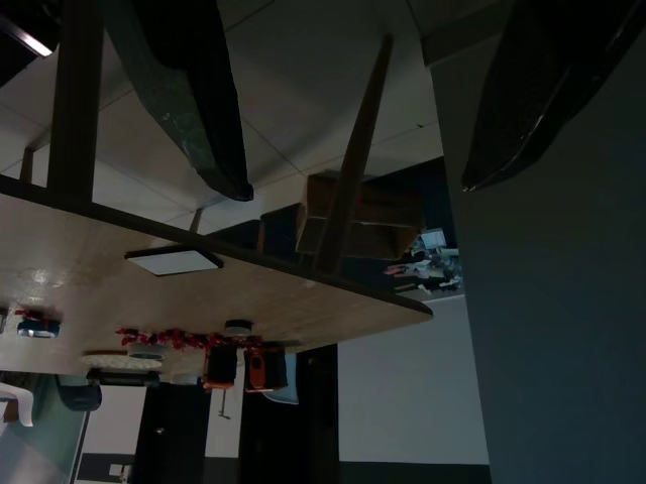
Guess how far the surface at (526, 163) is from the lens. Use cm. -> 8.7
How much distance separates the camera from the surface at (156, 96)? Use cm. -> 6.9
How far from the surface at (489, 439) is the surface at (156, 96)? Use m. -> 0.694
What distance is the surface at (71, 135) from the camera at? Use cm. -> 44.2
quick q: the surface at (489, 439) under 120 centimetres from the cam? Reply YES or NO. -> YES
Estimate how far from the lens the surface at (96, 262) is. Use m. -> 0.409
